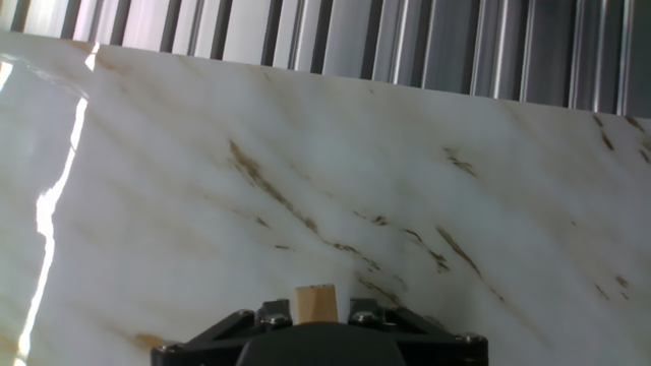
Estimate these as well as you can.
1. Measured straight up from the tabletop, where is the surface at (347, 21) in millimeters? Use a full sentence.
The surface at (347, 21) is 0 mm above the tabletop.
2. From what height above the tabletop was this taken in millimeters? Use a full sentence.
The lens's height over the tabletop is 347 mm.
